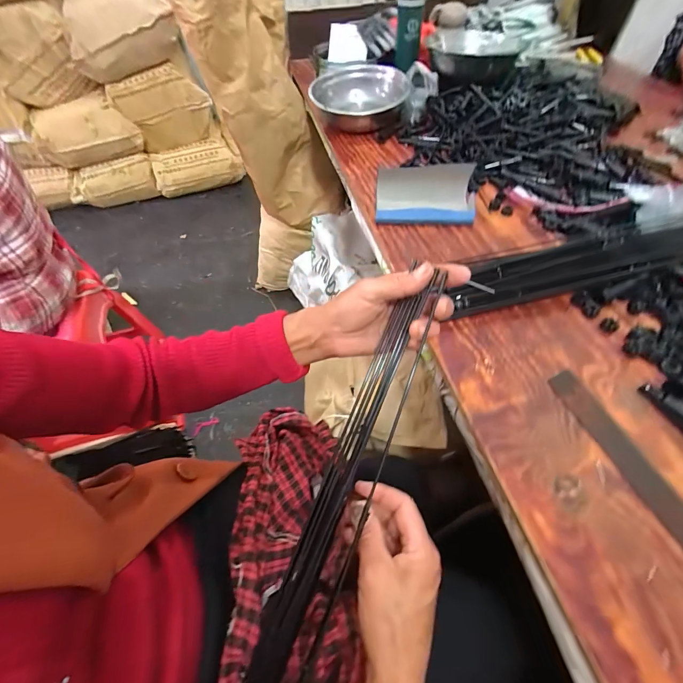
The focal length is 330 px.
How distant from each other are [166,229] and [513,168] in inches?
76.74

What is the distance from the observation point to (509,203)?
56.9 centimetres

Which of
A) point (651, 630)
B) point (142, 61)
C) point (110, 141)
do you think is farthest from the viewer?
point (110, 141)

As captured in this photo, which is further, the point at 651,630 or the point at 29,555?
the point at 651,630

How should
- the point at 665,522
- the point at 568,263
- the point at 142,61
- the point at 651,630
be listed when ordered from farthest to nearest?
the point at 142,61 > the point at 568,263 > the point at 665,522 > the point at 651,630

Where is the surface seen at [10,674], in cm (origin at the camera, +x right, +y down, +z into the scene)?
(-16.3, 16.4, 16.4)

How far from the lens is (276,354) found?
348 millimetres

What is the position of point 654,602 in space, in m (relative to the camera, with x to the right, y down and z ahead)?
(0.252, 0.210, 0.269)

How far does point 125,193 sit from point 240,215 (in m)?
0.77

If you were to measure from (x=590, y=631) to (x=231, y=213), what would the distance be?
7.240 feet

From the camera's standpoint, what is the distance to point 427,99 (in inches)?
29.44

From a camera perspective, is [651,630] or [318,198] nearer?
[651,630]

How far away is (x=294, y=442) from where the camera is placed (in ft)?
1.58

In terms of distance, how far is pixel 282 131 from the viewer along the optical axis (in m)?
0.97

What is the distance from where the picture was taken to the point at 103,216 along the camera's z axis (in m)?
2.16

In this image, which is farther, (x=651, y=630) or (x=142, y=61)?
(x=142, y=61)

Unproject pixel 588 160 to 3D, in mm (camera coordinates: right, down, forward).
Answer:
(461, -339, 625)

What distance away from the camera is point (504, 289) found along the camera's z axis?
0.42 metres

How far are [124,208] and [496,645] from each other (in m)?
2.69

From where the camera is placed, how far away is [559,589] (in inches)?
11.01

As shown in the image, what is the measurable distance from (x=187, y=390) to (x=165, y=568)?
7.00 inches

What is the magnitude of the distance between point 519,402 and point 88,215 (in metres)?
2.73

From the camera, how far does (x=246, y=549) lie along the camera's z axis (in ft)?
1.24
